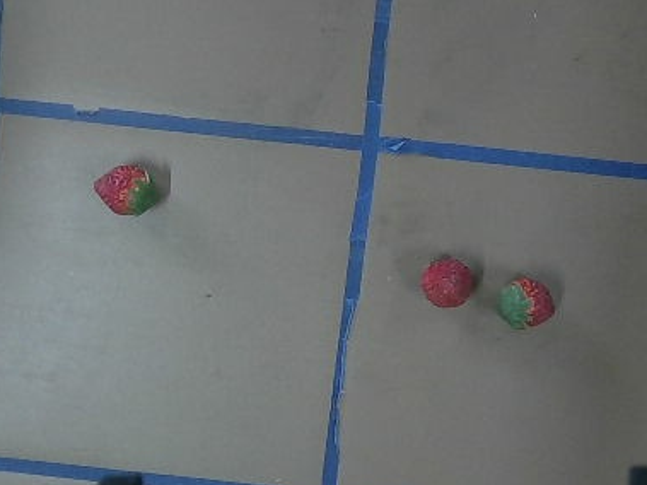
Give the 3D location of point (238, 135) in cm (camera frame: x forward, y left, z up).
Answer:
(49.6, 5.4, 6.7)

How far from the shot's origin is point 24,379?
0.520m

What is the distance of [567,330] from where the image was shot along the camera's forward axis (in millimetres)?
511

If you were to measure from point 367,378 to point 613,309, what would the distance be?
0.163m

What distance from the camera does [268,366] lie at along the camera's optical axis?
517 millimetres

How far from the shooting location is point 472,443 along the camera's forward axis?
522 millimetres

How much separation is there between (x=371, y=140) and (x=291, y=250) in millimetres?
86

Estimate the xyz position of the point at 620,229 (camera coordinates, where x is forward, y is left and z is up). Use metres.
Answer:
(0.501, -0.187, 0.008)

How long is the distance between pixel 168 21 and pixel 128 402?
0.245 metres

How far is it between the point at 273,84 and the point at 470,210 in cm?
14.7

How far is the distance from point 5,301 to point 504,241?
322mm

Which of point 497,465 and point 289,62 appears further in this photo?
point 497,465

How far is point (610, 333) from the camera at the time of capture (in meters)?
0.511

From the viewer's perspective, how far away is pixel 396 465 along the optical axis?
52.5cm

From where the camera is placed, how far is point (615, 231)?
0.501 metres

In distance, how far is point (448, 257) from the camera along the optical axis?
1.658 ft

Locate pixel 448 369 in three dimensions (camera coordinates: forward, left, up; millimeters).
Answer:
(516, -80, -82)

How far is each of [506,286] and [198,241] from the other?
0.649 ft

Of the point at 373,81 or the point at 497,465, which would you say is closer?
the point at 373,81

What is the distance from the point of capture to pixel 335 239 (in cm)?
50.5
